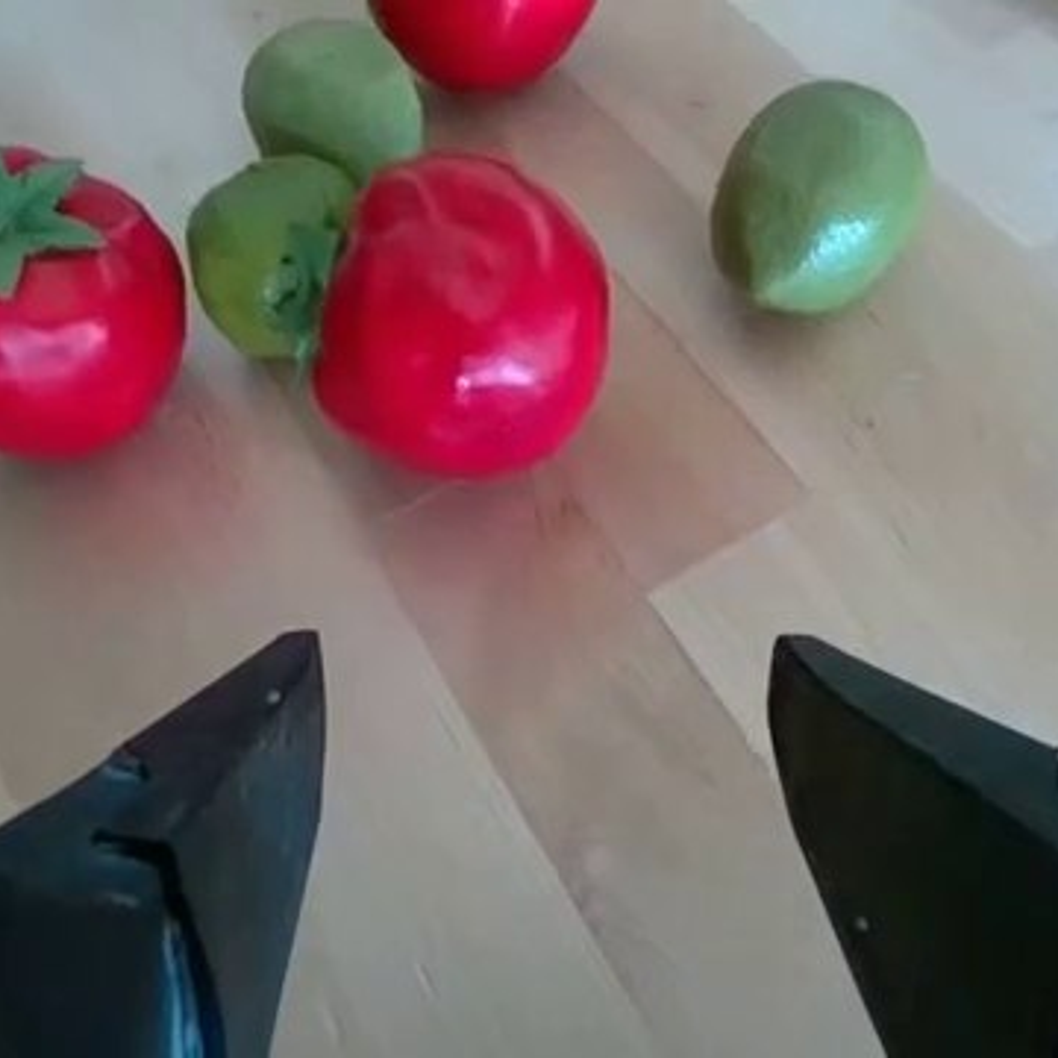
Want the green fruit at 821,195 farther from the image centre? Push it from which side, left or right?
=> left
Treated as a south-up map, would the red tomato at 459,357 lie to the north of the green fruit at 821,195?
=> yes
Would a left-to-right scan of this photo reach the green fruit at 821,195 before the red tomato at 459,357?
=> no
